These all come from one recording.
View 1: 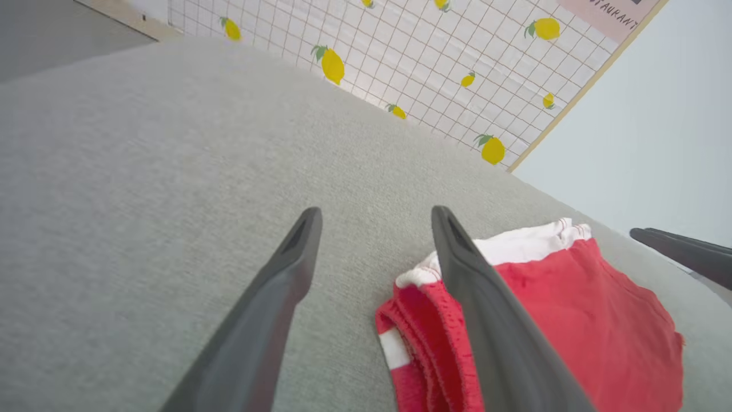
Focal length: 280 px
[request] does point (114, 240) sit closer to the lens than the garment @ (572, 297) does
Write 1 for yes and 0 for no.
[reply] 1
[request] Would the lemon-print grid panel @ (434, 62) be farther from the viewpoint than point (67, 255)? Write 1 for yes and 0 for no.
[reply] 1
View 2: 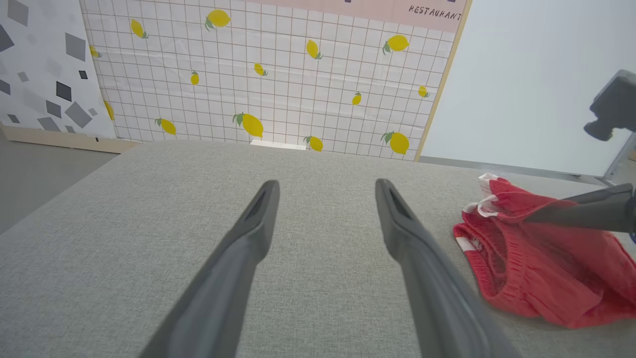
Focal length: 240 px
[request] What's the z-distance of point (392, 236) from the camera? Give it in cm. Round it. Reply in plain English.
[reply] The depth is 8 cm.
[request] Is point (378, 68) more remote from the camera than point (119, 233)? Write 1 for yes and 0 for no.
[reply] 1
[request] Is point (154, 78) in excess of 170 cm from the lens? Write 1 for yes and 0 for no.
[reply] 0
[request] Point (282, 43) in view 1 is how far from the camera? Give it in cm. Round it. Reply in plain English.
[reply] It's 85 cm away.
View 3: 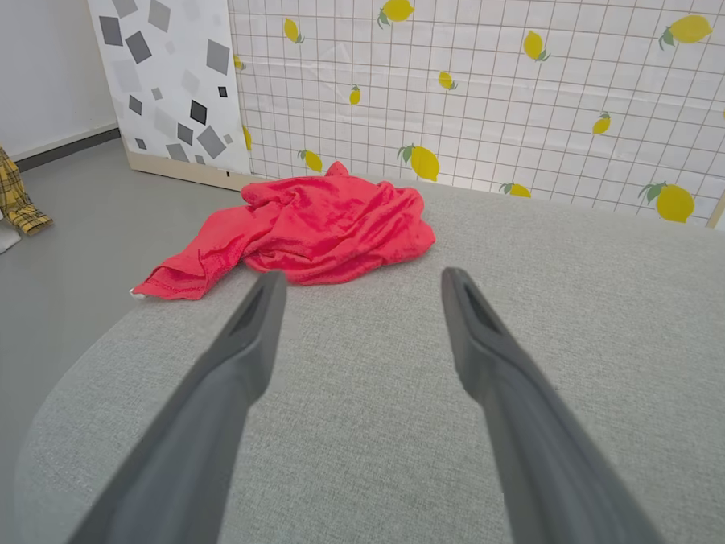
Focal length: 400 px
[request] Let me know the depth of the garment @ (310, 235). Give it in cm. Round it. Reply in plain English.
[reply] Depth: 36 cm.
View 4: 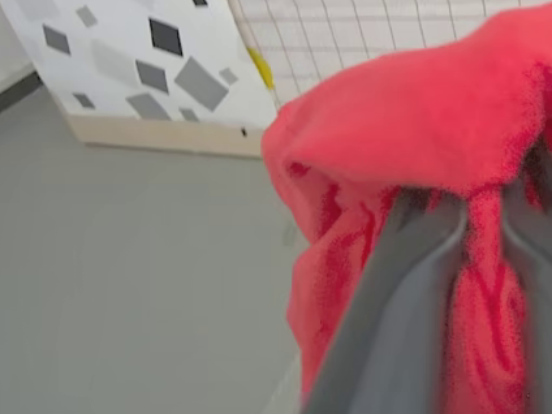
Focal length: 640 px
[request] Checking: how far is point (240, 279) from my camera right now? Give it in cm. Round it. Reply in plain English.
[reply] The depth is 102 cm.
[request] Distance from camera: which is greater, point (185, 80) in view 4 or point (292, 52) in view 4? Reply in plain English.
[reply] My answer is point (185, 80) in view 4.
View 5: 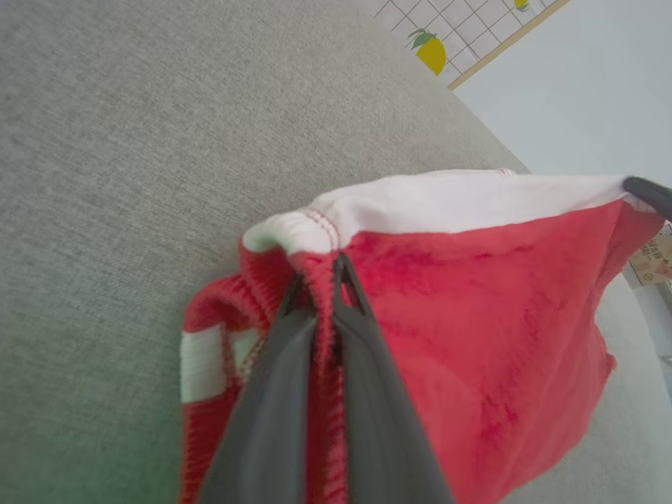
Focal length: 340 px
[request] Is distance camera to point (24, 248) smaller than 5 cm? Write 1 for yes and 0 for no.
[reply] 0
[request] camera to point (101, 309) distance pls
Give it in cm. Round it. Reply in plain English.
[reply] Estimated at 9 cm.
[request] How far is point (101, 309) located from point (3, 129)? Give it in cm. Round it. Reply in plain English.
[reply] Just about 6 cm.
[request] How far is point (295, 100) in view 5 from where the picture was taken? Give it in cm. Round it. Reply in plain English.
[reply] Point (295, 100) in view 5 sits about 17 cm away.
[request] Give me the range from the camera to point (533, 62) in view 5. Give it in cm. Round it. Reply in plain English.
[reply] 90 cm from the camera.
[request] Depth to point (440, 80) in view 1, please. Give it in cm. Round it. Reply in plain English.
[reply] The depth is 82 cm.
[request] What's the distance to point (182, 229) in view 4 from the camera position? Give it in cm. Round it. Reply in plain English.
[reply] The camera is 116 cm from point (182, 229) in view 4.
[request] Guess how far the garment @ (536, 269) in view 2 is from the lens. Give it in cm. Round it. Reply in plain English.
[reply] Its depth is about 20 cm.
